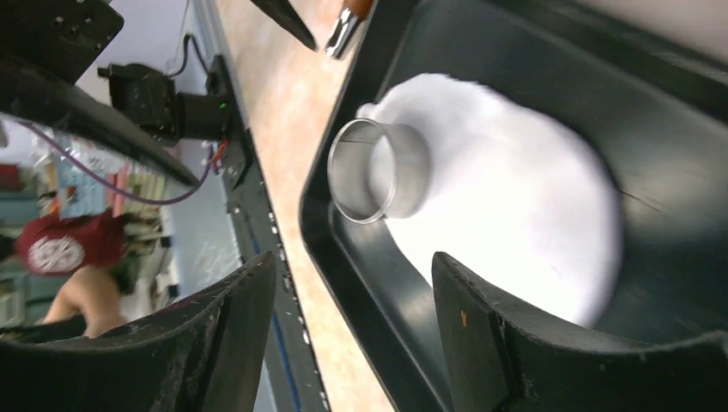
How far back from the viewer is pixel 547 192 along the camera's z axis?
173 mm

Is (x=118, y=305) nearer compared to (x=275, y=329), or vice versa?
(x=275, y=329)

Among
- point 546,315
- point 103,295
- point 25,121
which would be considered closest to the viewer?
point 546,315

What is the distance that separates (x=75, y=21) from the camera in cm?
16.1

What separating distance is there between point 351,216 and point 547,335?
0.19 meters

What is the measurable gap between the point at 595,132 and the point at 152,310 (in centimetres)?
112.1

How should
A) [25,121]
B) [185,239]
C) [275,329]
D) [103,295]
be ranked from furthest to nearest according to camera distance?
[103,295] > [185,239] > [275,329] > [25,121]

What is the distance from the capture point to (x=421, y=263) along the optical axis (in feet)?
0.80

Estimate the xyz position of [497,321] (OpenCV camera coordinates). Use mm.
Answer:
(30, 25, 83)

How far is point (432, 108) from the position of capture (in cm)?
23.6

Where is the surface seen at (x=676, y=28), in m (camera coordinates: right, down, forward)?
(0.120, -0.069, 0.141)

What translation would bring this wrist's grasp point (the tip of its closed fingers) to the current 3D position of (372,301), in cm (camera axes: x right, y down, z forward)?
(1.0, 5.2, 14.2)

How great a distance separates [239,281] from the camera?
10.7cm

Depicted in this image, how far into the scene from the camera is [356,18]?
26.3cm

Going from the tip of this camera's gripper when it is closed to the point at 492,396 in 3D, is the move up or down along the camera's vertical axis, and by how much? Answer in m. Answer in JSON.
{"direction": "down", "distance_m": 0.022}

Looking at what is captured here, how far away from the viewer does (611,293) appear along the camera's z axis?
0.529 feet

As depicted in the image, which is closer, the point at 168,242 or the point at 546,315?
the point at 546,315

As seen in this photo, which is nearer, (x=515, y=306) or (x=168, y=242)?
(x=515, y=306)

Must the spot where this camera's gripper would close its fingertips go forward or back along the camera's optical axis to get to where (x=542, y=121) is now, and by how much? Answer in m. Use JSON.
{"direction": "forward", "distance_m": 0.027}

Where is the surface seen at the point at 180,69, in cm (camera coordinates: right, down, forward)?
(-33.4, -25.4, 67.1)

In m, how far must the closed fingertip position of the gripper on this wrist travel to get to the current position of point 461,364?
0.06

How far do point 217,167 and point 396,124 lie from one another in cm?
39.7

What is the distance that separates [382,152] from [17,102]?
19.9cm

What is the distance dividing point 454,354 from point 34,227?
362.3 centimetres

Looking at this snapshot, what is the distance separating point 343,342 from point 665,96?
28.5 centimetres

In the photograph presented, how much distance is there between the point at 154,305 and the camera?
39.23 inches

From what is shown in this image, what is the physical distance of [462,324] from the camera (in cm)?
10.8
